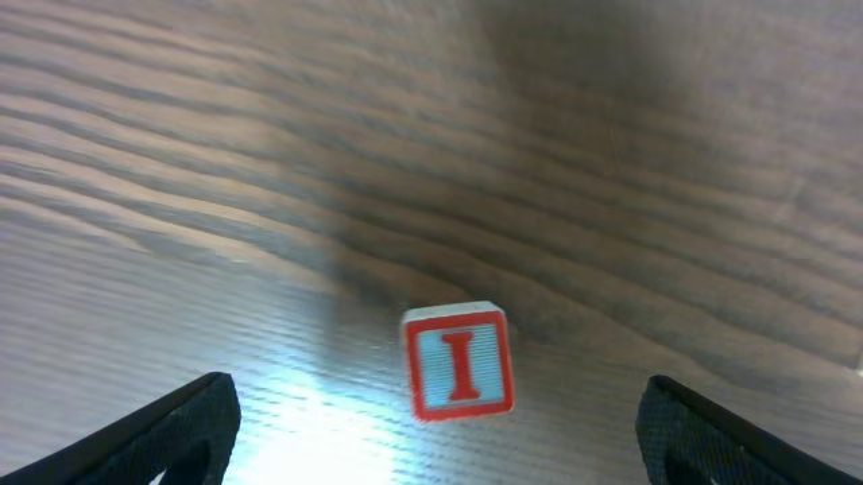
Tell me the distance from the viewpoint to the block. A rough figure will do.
Roughly 13 centimeters.
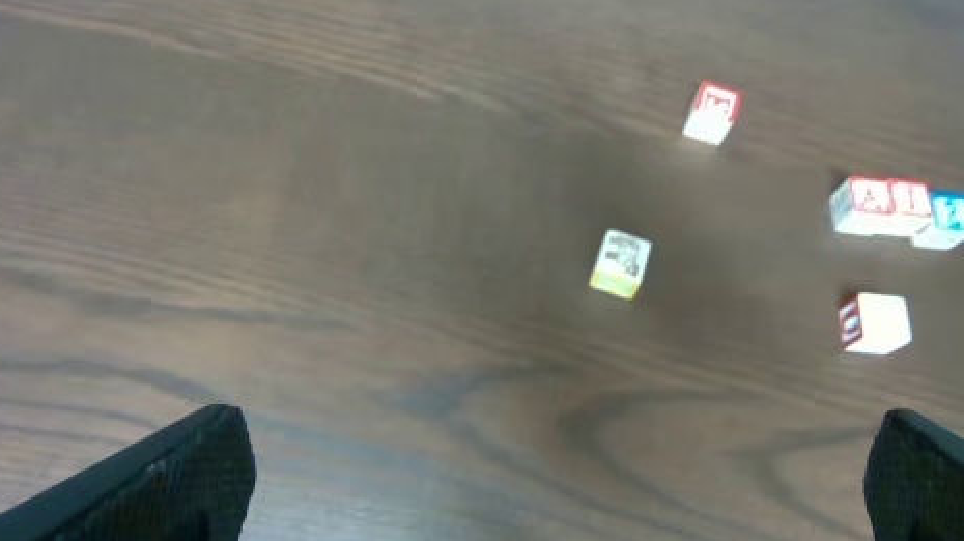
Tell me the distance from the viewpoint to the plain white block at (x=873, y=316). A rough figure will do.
Roughly 43 centimeters.
